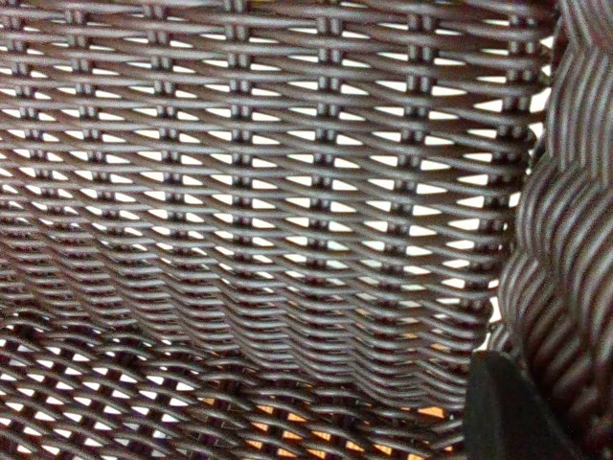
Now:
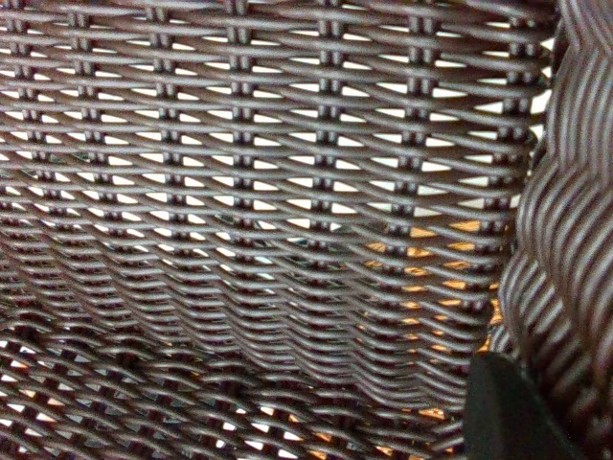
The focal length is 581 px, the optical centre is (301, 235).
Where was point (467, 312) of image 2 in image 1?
moved
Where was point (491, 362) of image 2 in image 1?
on the gripper
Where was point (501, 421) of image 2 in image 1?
on the gripper
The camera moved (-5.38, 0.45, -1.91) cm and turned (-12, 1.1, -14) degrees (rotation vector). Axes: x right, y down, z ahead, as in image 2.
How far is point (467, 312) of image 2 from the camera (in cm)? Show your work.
Match in image 1: it moved, so can't triangulate
Depth by eye ≈ 17.3 cm
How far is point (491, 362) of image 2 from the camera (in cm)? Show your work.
Match in image 1: it moves with the camera, so can't triangulate
Depth by eye ≈ 11.5 cm
